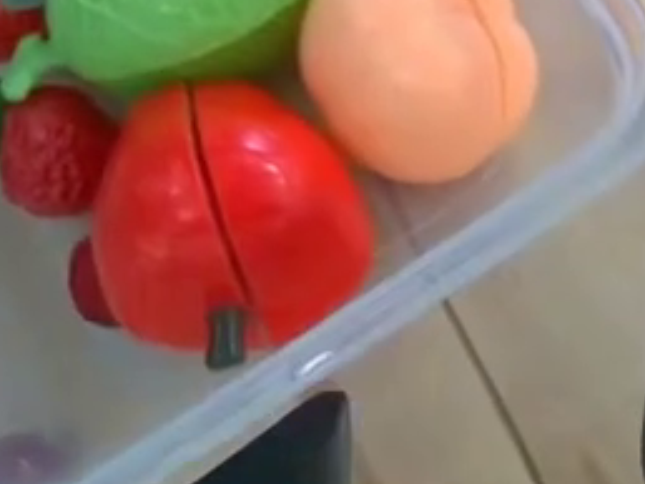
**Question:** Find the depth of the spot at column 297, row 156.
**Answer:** The camera is 169 mm from the spot at column 297, row 156.

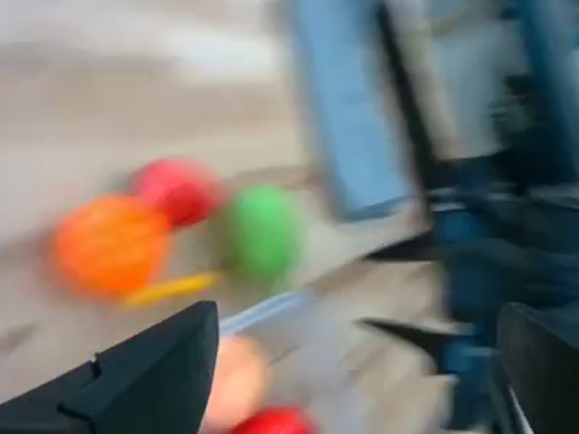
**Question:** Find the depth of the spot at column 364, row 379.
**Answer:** The camera is 428 mm from the spot at column 364, row 379.

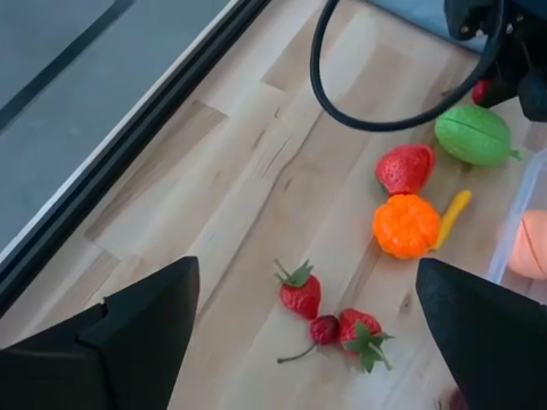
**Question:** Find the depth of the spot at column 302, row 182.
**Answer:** The camera is 343 mm from the spot at column 302, row 182.

